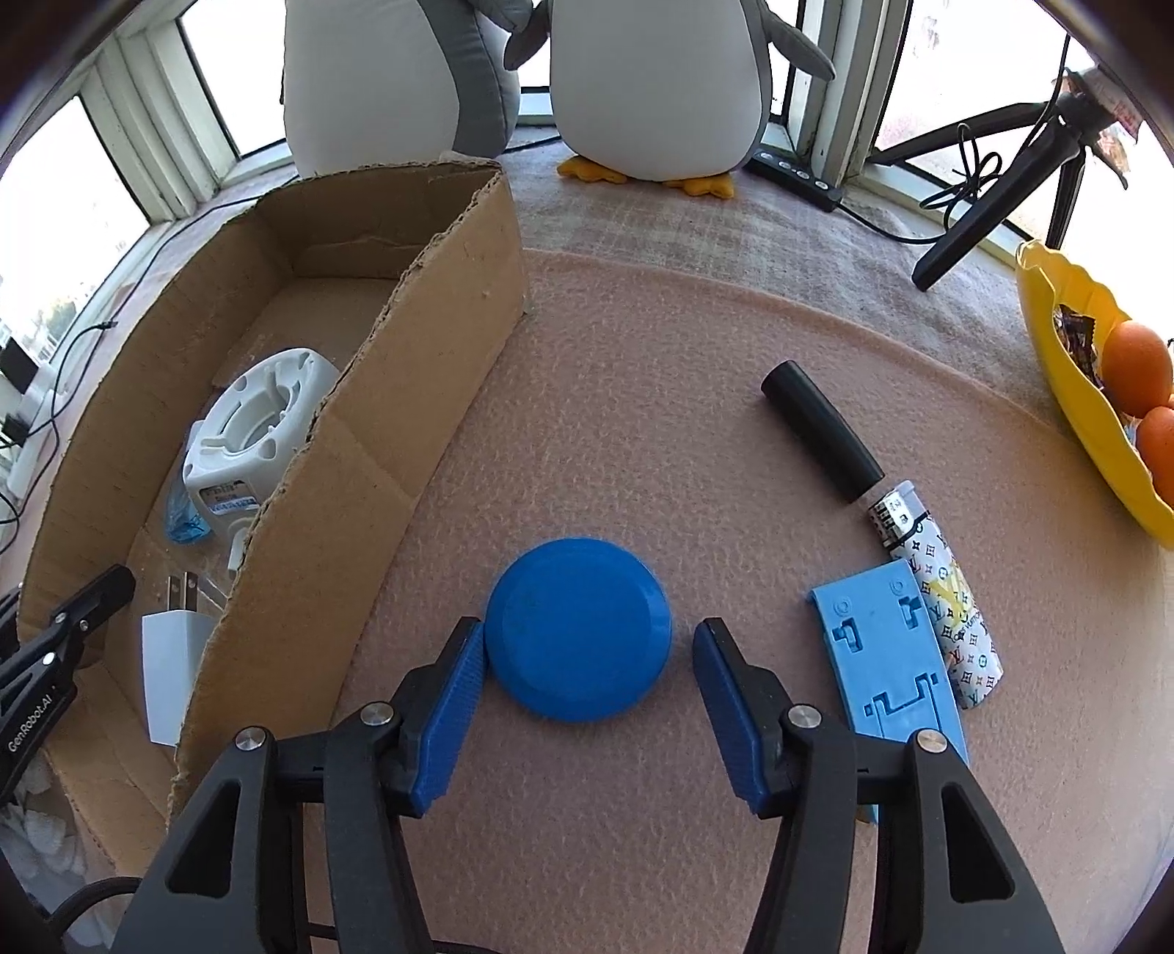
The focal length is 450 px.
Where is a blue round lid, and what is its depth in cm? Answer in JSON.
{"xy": [577, 621], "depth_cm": 11.5}
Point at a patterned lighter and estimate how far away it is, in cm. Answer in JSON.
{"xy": [910, 534], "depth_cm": 12.1}
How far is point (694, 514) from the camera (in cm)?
13.9
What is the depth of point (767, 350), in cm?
16.2
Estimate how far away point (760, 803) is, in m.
0.061
